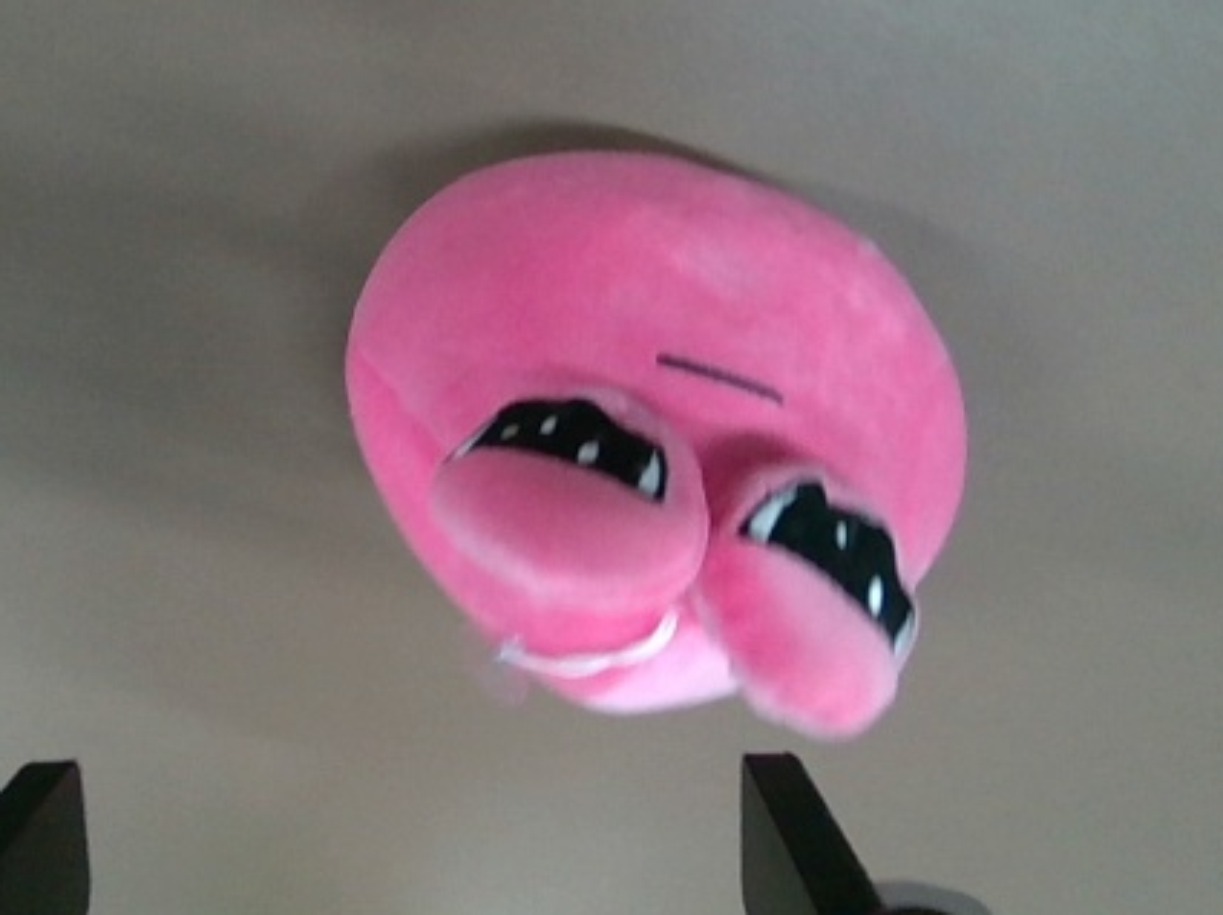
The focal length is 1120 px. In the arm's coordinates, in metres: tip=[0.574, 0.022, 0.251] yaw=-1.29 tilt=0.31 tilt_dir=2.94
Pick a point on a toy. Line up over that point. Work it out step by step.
Toy: pixel (663, 415)
Spot straight below the gripper: (484, 520)
Gap right in the image ≈ 0.038 m
Gap up in the image ≈ 0.004 m
Image right, in the arm's axes = (cos(yaw), sin(yaw)) = (cos(-1.29), sin(-1.29)) = (0.277, -0.961)
Image up, in the arm's axes = (-sin(yaw), cos(yaw)) = (0.961, 0.277)
Move = gap right * image right + gap up * image up = 0.038 * (0.277, -0.961) + 0.004 * (0.961, 0.277) = (0.014, -0.035) m
Target = tip + move = (0.574, 0.022) + (0.014, -0.035) = (0.588, -0.013) m
Length of the move = sqrt(0.014^2 + (-0.035)^2) = 0.038 m
Lined up to begin with (within 0.02 m)? 0.038 >= 0.02, so no
